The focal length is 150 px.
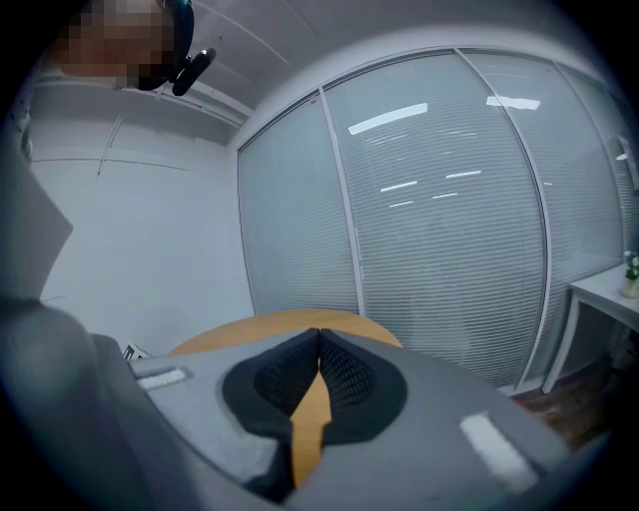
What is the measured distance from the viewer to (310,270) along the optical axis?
1030 millimetres

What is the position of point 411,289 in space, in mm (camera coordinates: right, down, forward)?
(479, 184, 707)

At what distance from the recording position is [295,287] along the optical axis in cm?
110.9

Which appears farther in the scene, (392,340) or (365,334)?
(365,334)

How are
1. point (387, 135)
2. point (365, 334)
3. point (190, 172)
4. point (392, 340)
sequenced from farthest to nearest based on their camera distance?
point (190, 172)
point (387, 135)
point (365, 334)
point (392, 340)

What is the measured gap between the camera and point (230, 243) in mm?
1521

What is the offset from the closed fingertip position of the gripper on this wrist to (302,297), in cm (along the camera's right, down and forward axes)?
(-12.7, 26.5, 97.6)

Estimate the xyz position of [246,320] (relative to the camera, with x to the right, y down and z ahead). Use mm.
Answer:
(-468, 417, 851)

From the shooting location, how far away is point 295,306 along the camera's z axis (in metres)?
1.121

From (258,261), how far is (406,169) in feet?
4.328

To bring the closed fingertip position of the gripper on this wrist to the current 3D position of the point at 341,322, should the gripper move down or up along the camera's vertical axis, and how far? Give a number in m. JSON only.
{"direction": "down", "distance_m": 0.282}

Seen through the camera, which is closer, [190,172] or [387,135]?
[387,135]

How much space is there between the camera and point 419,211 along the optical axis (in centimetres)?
66.6

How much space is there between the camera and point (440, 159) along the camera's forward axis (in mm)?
576

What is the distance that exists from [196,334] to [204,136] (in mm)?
2274

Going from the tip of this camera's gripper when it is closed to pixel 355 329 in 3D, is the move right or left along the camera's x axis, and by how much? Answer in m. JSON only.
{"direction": "right", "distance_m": 0.162}

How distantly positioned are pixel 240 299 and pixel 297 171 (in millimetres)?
1394

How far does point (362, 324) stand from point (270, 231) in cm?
98.4

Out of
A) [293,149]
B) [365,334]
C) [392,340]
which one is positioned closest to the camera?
[392,340]

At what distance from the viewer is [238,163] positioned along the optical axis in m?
1.445

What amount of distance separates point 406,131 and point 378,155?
224 millimetres

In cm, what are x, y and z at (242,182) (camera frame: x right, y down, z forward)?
(-82.9, -77.3, 140.5)

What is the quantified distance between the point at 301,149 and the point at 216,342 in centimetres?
135.1

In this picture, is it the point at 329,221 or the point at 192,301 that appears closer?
the point at 329,221

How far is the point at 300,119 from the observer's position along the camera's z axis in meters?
0.997

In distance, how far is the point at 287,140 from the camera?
1074mm

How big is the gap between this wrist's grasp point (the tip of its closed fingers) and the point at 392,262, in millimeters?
756
